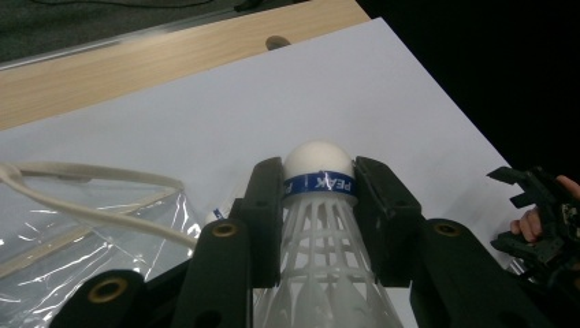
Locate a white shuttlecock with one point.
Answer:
[318, 155]

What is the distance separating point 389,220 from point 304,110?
1.328 ft

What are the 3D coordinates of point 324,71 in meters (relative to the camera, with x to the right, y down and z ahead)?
(0.060, -0.160, 0.513)

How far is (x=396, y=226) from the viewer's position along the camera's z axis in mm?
76

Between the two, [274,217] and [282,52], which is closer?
[274,217]

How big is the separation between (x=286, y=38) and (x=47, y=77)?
1.215 feet

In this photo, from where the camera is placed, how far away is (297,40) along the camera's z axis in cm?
55.3

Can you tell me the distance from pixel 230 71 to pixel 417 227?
1.405ft

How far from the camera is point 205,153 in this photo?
1.285 feet

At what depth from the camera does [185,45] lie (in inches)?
18.65

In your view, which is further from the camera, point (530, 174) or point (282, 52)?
point (282, 52)

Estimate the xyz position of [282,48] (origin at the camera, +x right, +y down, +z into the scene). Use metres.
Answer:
(-0.014, -0.197, 0.505)

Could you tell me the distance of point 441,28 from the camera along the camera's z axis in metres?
0.744

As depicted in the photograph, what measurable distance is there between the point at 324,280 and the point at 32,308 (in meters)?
0.342

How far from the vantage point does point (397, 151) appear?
1.601 ft

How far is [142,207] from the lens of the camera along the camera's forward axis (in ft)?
1.117

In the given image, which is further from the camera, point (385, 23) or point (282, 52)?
point (385, 23)

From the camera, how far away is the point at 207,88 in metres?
0.431
